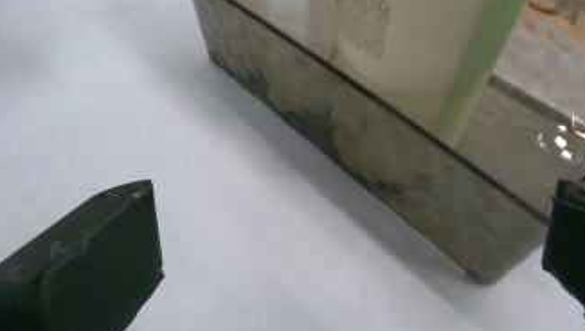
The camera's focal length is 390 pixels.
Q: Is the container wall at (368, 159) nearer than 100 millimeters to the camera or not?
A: No.
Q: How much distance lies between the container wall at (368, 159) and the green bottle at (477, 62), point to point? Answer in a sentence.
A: The distance separating the container wall at (368, 159) and the green bottle at (477, 62) is roughly 76 millimeters.
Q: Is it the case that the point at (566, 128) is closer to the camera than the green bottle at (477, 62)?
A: No.
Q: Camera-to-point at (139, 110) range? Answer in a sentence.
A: Along the camera's viewing axis, the point at (139, 110) is 288 millimeters out.
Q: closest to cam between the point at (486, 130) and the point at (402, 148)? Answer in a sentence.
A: Of the two, the point at (486, 130) and the point at (402, 148), the one nearest the camera is the point at (402, 148).
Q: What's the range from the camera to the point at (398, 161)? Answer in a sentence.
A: From the lens, the point at (398, 161) is about 191 millimeters away.
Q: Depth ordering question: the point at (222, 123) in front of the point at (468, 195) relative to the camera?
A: No.
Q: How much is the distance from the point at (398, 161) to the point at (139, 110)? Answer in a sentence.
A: The distance separating the point at (398, 161) and the point at (139, 110) is roughly 192 millimeters.
